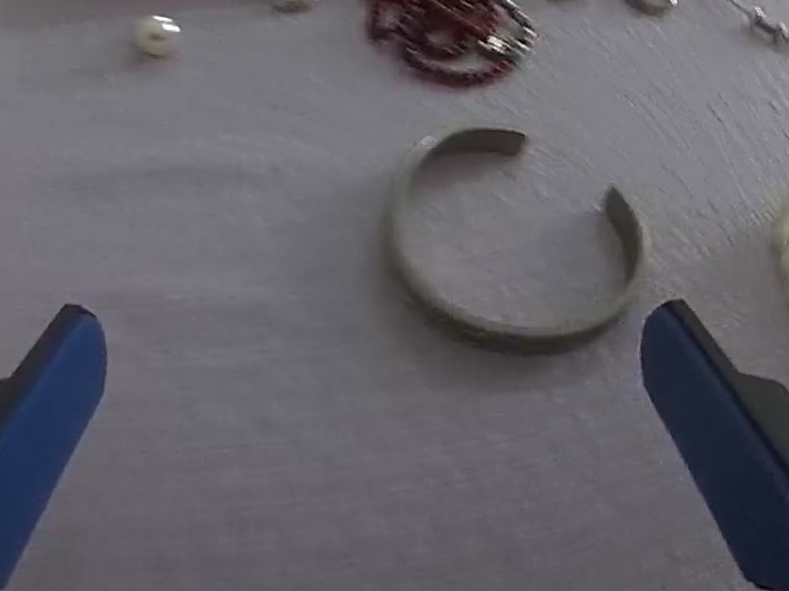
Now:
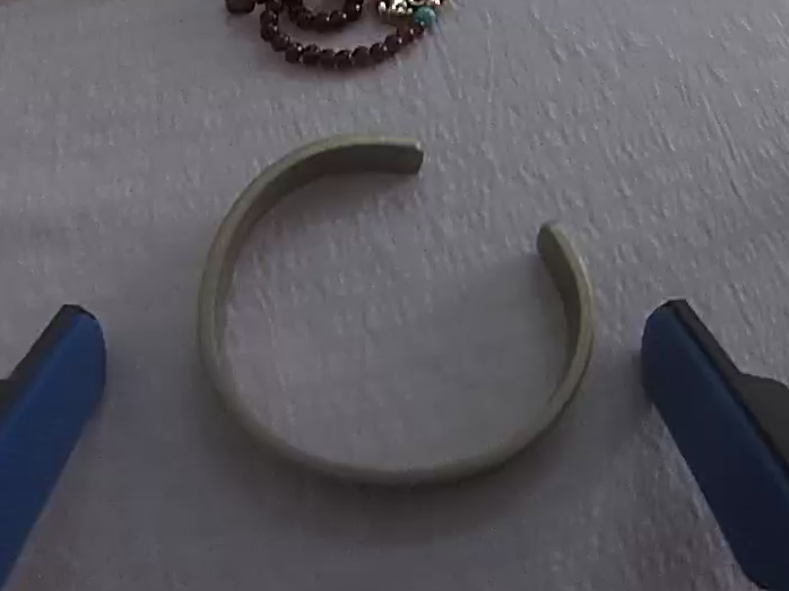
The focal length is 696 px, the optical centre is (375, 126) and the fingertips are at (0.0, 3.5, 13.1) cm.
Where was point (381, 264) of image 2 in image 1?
[500, 210]
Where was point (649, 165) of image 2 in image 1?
[674, 169]
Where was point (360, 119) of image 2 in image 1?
[479, 118]
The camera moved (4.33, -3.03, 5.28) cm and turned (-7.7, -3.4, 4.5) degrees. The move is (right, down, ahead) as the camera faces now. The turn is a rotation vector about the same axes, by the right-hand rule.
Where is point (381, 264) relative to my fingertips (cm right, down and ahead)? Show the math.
Same point in image 1: (500, 210)
Lens distortion: small
With the camera's turn undone = (500, 210) rotated by (7.7, 3.4, -4.5) degrees = (545, 105)
Disparity in x = 545 - 381 = 164 px
Pixels from centre = 545 - 375 = 170 px
Depth = (focal length * move right - pixels from centre * move ahead) / disparity = (696 * 4.33 - 170 * 5.28) / 164 = (3013.68 - 897.6) / 164 = 2116.08 / 164 = 12.9 cm
Right of the camera = (x - centre x) * depth / focal length = (381 - 375) * 12.9 / 696 = 0.1 cm
Down from the camera = (y - centre y) * depth / focal length = (264 - 126) * 12.9 / 696 = 2.6 cm
From the fingertips = (right, down, depth) - fingertips = (0.1, 2.6, 12.9) - (0.0, 3.5, 13.1) = (0.1, -0.9, -0.2) cm
Would closing now pinch that exact spot? yes
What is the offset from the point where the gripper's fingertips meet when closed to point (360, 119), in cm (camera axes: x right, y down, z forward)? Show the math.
Same point in image 1: (479, 118)
Lens distortion: small
With the camera's turn undone = (479, 118) rotated by (7.7, 3.4, -4.5) degrees = (518, 13)
Disparity in x = 518 - 360 = 158 px
Pixels from centre = 518 - 375 = 143 px
Depth = (focal length * move right - pixels from centre * move ahead) / disparity = (696 * 4.33 - 143 * 5.28) / 158 = (3013.68 - 755.04) / 158 = 2258.64 / 158 = 14.3 cm
Right of the camera = (x - centre x) * depth / focal length = (360 - 375) * 14.3 / 696 = -0.3 cm
Down from the camera = (y - centre y) * depth / focal length = (119 - 126) * 14.3 / 696 = -0.1 cm
From the fingertips = (right, down, depth) - fingertips = (-0.3, -0.1, 14.3) - (0.0, 3.5, 13.1) = (-0.3, -3.6, 1.2) cm
Would closing now pinch that exact spot? no
